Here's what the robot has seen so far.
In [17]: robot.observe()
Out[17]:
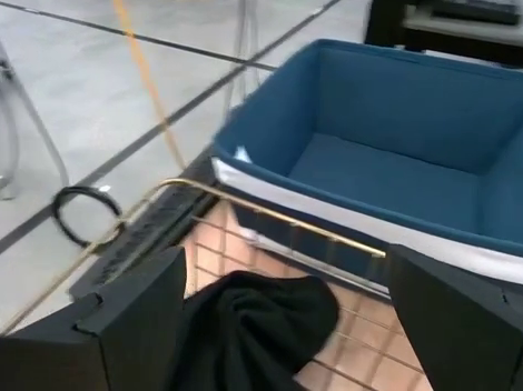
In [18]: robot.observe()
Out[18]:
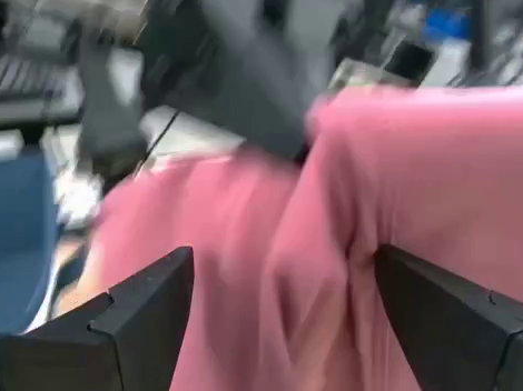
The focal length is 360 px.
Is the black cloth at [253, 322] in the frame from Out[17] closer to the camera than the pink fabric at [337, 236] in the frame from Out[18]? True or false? False.
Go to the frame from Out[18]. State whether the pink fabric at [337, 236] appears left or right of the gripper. Right.
